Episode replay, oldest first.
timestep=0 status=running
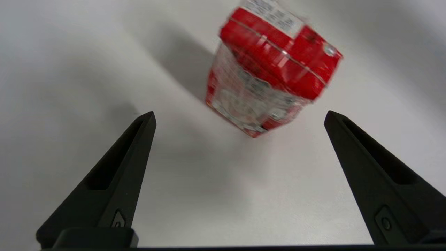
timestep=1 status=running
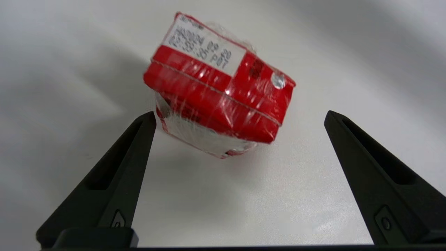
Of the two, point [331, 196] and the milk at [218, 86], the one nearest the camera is the milk at [218, 86].
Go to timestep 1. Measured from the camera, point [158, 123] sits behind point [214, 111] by 8.1 cm.
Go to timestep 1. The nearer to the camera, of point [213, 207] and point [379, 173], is point [379, 173].
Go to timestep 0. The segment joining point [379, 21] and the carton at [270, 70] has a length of 17.9 cm.
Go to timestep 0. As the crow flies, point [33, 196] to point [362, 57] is 26.9 cm.
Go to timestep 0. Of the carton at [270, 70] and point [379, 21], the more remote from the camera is point [379, 21].
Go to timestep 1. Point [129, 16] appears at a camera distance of 16.3 cm.
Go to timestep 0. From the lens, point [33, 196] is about 14.7 cm away.
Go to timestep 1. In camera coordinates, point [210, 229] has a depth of 14.8 cm.
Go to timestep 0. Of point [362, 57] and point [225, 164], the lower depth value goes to point [225, 164].
